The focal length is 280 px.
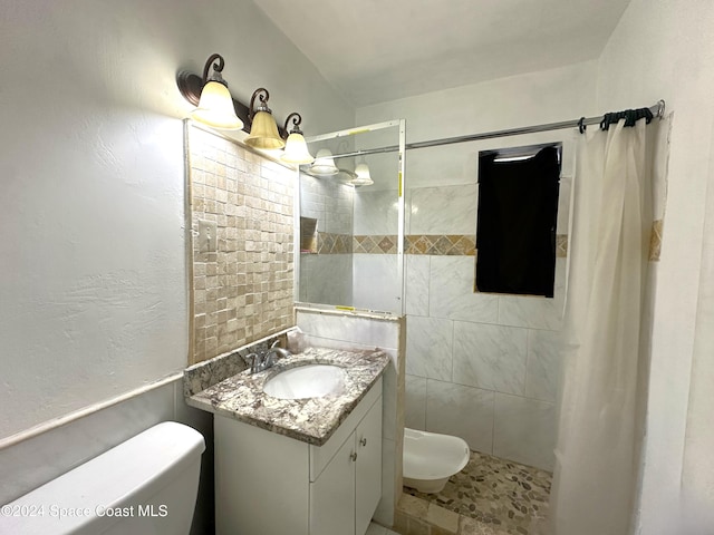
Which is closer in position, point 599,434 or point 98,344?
point 98,344

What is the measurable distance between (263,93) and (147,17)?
0.42 metres

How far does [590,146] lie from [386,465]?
1645mm

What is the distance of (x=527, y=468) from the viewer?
1772mm

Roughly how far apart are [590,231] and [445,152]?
3.56 ft

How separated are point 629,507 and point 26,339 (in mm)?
1920

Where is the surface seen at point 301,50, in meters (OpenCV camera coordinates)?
(-0.30, -1.18, 1.51)

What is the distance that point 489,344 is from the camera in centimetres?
185

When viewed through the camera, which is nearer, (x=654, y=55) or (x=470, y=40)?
(x=654, y=55)

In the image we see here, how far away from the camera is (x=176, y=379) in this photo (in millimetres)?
943

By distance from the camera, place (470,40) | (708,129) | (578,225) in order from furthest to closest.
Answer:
(470,40) → (578,225) → (708,129)

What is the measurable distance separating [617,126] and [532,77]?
0.94 m

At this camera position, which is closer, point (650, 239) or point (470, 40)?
point (650, 239)

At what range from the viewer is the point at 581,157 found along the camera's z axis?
114 cm

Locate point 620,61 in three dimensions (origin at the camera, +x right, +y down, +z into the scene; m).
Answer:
(1.23, -0.96, 1.29)

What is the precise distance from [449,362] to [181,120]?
1.99m

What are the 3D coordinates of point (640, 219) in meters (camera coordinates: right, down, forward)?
(1.03, -0.18, 1.01)

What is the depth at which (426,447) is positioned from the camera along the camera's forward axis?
5.88 ft

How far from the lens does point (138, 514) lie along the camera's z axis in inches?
25.2

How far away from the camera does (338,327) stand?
1.39 meters

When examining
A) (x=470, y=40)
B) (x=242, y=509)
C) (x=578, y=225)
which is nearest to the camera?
(x=242, y=509)

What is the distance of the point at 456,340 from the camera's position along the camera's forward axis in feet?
6.34

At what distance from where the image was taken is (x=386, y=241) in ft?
5.34
